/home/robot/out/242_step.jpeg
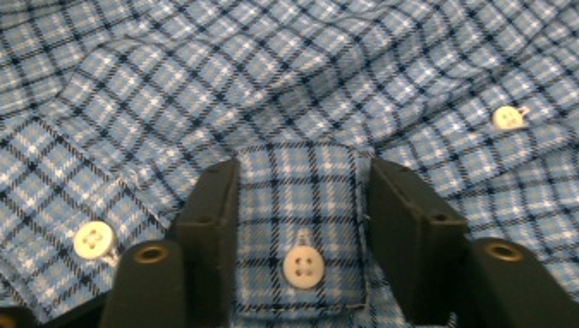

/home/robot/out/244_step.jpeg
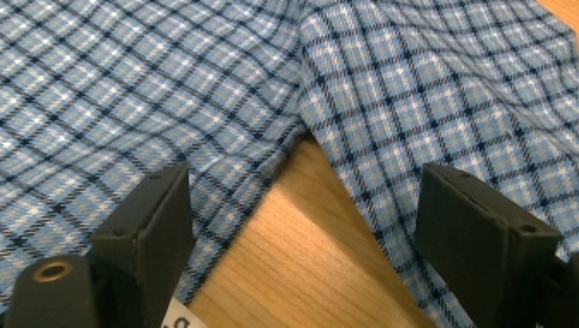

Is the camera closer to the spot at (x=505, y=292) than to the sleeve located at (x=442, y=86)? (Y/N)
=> Y.
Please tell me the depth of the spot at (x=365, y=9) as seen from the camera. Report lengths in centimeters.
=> 11.2 centimetres from the camera.
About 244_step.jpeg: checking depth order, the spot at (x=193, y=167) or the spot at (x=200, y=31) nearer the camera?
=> The spot at (x=193, y=167) is in front.
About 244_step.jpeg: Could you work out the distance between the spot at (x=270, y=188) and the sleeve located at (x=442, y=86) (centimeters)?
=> I get 5.9 centimetres.
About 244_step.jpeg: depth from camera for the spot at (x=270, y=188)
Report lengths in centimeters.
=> Estimated at 11.6 centimetres.
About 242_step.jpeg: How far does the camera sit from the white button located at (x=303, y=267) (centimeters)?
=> About 10.2 centimetres.
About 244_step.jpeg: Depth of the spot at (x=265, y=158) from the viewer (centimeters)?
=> 11.4 centimetres, roughly.
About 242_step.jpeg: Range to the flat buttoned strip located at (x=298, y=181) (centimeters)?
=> Approximately 10.7 centimetres.
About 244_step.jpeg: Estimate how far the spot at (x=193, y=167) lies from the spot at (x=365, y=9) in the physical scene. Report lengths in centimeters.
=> It comes to 7.0 centimetres.
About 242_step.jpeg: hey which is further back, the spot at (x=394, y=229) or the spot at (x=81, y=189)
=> The spot at (x=81, y=189) is farther.
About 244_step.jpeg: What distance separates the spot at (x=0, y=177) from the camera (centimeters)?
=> It's about 10.4 centimetres away.
